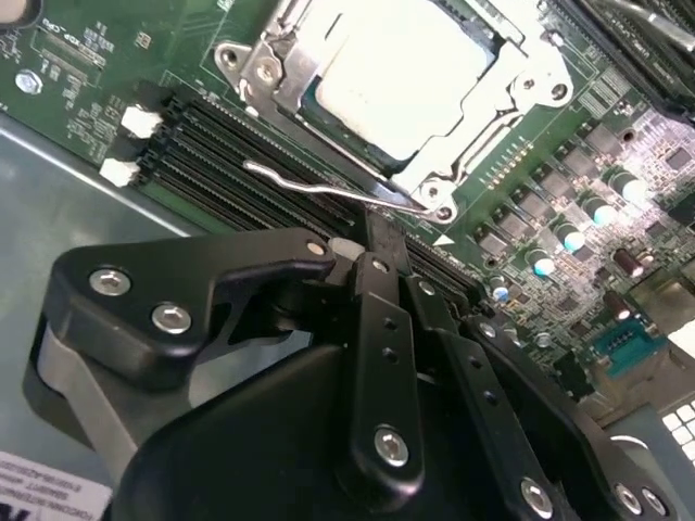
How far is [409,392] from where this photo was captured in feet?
0.26

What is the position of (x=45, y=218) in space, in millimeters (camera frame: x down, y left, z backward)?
(-15, 116, -164)

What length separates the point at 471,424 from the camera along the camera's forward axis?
3.08 inches

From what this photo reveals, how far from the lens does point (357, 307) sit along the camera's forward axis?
9.8cm

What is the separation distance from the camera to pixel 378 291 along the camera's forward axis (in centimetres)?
11.2

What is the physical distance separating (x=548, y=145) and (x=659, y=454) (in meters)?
0.13

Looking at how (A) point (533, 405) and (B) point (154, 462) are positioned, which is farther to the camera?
(A) point (533, 405)

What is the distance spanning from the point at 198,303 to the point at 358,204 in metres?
0.10

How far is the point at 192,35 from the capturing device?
0.451ft

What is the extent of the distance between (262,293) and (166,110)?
72 mm

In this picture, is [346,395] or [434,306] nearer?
[346,395]

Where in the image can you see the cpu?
[407, 65]

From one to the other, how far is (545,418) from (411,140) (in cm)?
9.4

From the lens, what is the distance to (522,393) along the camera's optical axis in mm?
104

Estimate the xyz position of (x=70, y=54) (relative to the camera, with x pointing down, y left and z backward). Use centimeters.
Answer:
(-6.7, 9.2, -14.1)

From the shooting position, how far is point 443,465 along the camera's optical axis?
7.4 centimetres

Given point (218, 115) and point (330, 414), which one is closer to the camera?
point (330, 414)

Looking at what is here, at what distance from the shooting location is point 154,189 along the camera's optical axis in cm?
16.4
